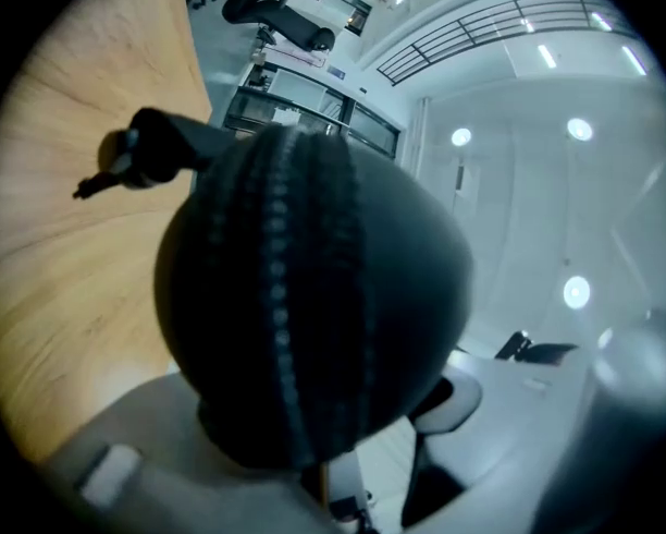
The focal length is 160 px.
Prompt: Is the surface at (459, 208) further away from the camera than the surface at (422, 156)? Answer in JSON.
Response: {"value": false}

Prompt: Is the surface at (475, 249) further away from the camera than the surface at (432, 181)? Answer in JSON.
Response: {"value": false}

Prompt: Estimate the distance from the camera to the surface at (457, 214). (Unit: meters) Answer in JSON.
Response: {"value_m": 3.01}

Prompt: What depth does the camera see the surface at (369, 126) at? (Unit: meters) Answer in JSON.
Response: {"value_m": 3.16}

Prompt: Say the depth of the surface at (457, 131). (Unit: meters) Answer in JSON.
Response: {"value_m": 2.56}

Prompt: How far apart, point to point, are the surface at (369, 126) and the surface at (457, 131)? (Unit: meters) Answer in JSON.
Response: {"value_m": 2.15}

